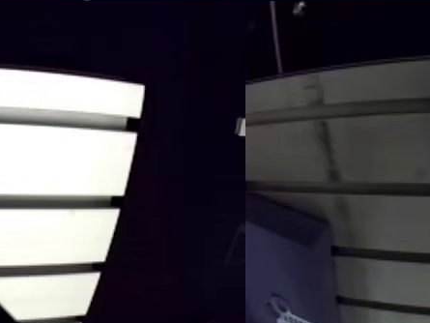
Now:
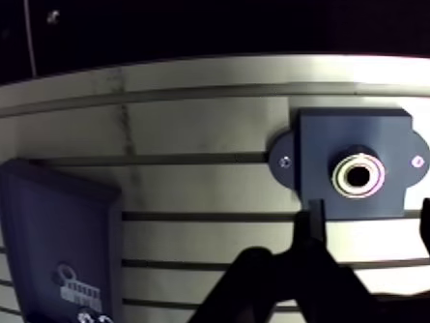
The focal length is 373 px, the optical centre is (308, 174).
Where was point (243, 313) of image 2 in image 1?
on the gripper
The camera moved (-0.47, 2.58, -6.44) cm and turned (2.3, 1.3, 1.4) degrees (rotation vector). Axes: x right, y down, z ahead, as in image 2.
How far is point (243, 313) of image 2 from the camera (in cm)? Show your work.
In image 1: it moves with the camera, so can't triangulate
Depth by eye ≈ 10.3 cm
